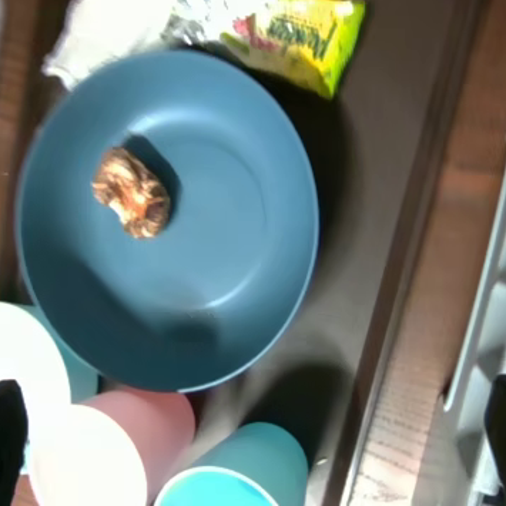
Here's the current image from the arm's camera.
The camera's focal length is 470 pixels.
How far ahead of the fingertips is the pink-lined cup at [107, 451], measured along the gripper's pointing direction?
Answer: About 0.106 m along the axis.
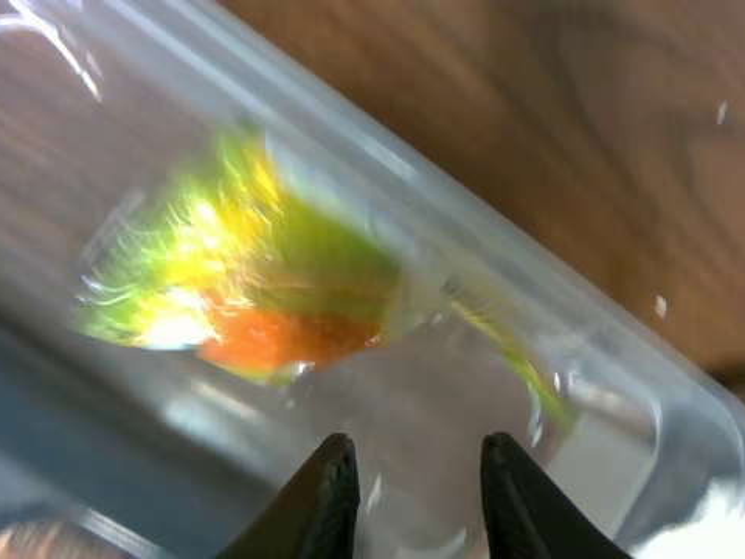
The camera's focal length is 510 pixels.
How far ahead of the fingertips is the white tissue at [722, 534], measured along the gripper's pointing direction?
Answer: About 0.083 m along the axis.
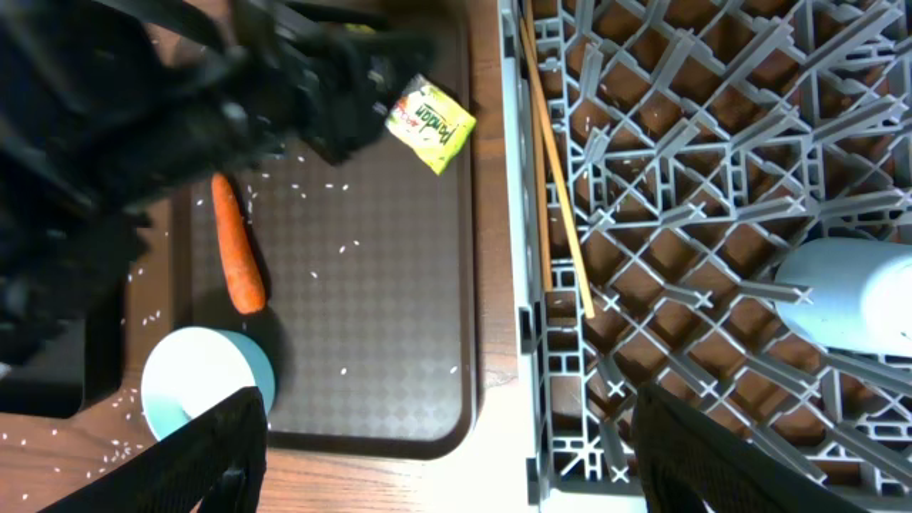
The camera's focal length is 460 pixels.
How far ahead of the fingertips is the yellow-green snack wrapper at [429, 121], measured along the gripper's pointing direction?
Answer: About 0.323 m along the axis.
